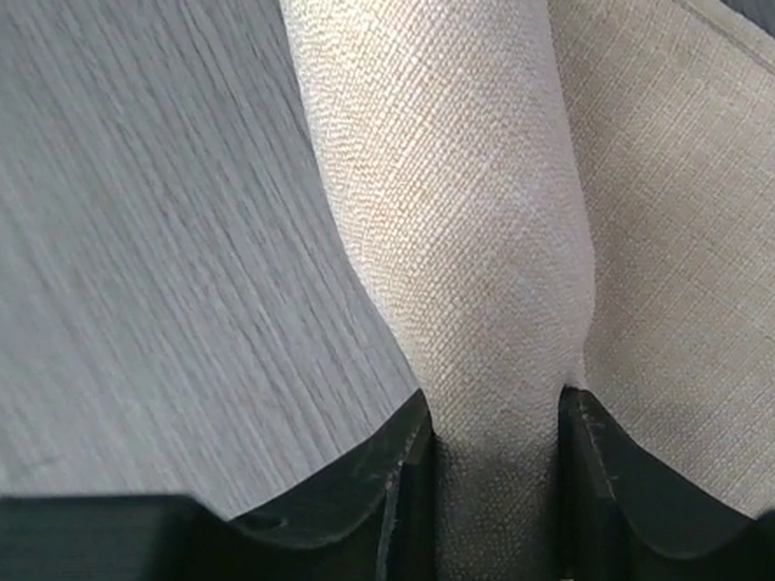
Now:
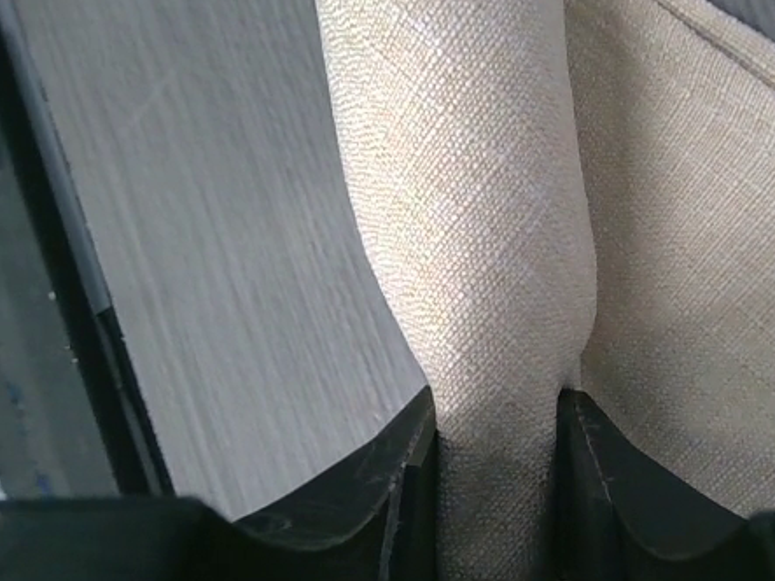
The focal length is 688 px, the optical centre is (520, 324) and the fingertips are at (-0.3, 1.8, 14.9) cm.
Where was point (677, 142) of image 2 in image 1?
[691, 131]
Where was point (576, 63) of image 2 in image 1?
[570, 52]
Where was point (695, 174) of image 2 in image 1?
[710, 161]
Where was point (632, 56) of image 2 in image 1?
[639, 47]
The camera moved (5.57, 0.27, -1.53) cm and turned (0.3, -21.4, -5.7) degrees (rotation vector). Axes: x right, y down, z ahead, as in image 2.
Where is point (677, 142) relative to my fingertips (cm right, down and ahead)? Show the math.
Match in image 1: (691, 131)
Lens distortion: small
With the camera's turn undone = (691, 131) rotated by (-0.3, 21.4, 5.7) degrees = (1031, 133)
Shift in x = 1031 − 677 = 354 px
Pixels from centre = 1031 − 520 = 511 px
Depth = (focal length × move right − pixels from centre × move ahead) / shift = (688 × 5.57 − 511 × (-1.53)) / 354 = (3832.16 − (-781.83)) / 354 = 4613.99 / 354 = 13.0 cm
Right of the camera = (x − centre x) × depth / focal length = (677 − 520) × 13.0 / 688 = 3.0 cm
Down from the camera = (y − centre y) × depth / focal length = (142 − 324) × 13.0 / 688 = -3.4 cm
Offset = (right, down, depth) − fingertips = (3.0, -3.4, 13.0) − (-0.3, 1.8, 14.9) = (3.3, -5.2, -1.9) cm
Between the fingers? no
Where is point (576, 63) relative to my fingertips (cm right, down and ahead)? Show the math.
Match in image 1: (570, 52)
Lens distortion: small
With the camera's turn undone = (570, 52) rotated by (-0.3, 21.4, 5.7) degrees = (880, 46)
Shift in x = 880 − 576 = 304 px
Pixels from centre = 880 − 520 = 360 px
Depth = (focal length × move right − pixels from centre × move ahead) / shift = (688 × 5.57 − 360 × (-1.53)) / 304 = (3832.16 − (-550.8)) / 304 = 4382.96 / 304 = 14.4 cm
Right of the camera = (x − centre x) × depth / focal length = (576 − 520) × 14.4 / 688 = 1.2 cm
Down from the camera = (y − centre y) × depth / focal length = (63 − 324) × 14.4 / 688 = -5.5 cm
Offset = (right, down, depth) − fingertips = (1.2, -5.5, 14.4) − (-0.3, 1.8, 14.9) = (1.5, -7.3, -0.5) cm
Between the fingers? no
